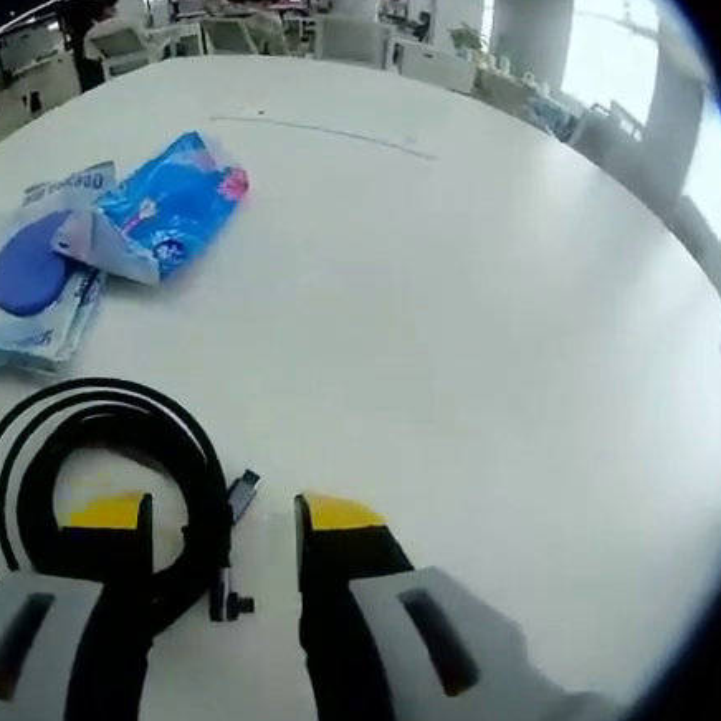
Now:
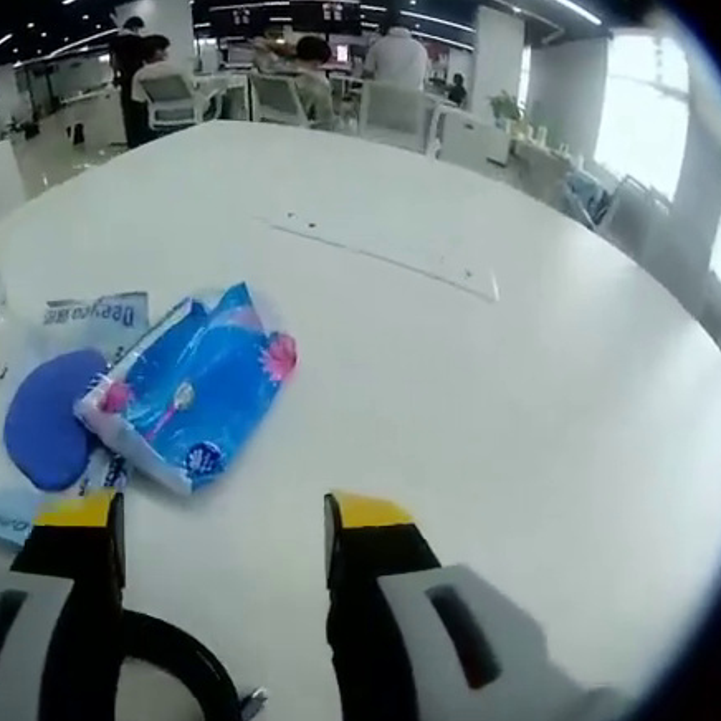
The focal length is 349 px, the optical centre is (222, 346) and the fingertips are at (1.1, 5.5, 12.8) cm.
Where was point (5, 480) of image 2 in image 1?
out of view
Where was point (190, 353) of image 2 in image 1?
[151, 180]
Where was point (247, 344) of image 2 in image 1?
[202, 177]
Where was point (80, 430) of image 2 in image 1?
[57, 260]
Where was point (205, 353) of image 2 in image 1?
[164, 181]
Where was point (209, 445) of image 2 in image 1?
[173, 240]
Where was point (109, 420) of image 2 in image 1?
[83, 235]
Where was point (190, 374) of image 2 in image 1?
[152, 195]
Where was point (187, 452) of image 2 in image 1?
[154, 246]
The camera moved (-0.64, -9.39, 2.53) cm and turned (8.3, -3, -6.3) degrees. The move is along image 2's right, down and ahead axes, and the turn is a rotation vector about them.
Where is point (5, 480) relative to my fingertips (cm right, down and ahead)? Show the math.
In image 1: out of view, so can't triangulate
Depth by eye ≈ 18.6 cm
Right of the camera ≈ -14.3 cm
Down from the camera ≈ 8.8 cm
From the fingertips = (right, down, depth) − fingertips = (-14.3, 8.8, 18.6) − (1.1, 5.5, 12.8) = (-15.4, 3.3, 5.8) cm
Between the fingers? no
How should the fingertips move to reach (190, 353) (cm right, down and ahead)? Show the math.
In image 1: (151, 180)
Lens distortion: too large to triangulate
Depth by eye ≈ 21.5 cm
Right of the camera = (x − centre x) × depth ÷ focal length = (190 − 222) × 21.5 ÷ 349 = -2.0 cm
Down from the camera = (y − centre y) × depth ÷ focal length = (353 − 346) × 21.5 ÷ 349 = 0.4 cm
From the fingertips = (right, down, depth) − fingertips = (-2.0, 0.4, 21.5) − (1.1, 5.5, 12.8) = (-3.1, -5.1, 8.7) cm
Between the fingers? no
